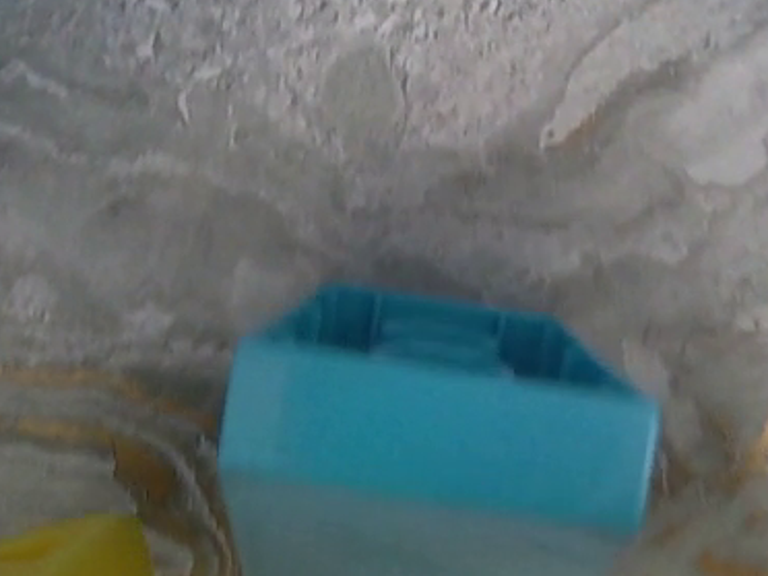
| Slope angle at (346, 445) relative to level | 1 deg |
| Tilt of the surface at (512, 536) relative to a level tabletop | 47 deg |
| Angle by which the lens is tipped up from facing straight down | 6 deg |
